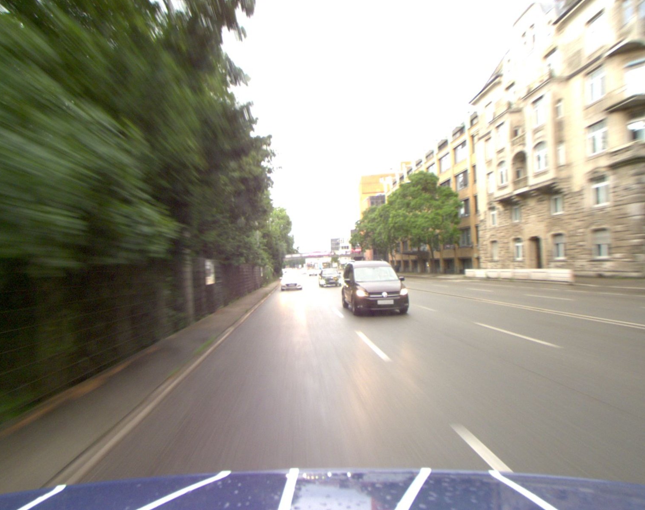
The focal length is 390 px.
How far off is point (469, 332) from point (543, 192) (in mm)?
26362

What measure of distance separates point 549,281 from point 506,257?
1083 centimetres

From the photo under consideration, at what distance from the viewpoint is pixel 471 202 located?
54941mm

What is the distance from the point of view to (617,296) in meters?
16.9

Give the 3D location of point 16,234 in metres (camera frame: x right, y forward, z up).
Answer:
(-2.65, 3.17, 0.18)

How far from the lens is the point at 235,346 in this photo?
868 cm

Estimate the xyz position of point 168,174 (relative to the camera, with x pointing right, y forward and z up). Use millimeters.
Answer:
(-2366, 5821, 1211)

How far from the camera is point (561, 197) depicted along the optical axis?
30282 mm

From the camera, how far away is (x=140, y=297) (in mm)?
7829

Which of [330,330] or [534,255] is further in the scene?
[534,255]

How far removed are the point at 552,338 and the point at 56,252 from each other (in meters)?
8.94

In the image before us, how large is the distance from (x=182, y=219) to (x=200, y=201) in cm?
84

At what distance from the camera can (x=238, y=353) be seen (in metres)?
7.91

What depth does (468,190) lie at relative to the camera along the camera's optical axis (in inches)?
2209

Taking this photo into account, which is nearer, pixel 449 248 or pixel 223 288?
pixel 223 288

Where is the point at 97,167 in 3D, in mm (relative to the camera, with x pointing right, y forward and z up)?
(-2476, 4122, 950)

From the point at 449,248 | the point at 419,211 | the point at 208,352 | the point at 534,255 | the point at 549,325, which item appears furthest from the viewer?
the point at 449,248

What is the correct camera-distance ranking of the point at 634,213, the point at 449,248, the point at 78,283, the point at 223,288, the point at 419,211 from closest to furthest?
the point at 78,283 < the point at 223,288 < the point at 634,213 < the point at 419,211 < the point at 449,248

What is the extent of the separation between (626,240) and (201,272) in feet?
81.5

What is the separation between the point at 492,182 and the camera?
132 feet

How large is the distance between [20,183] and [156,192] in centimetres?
308

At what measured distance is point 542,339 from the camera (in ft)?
27.9
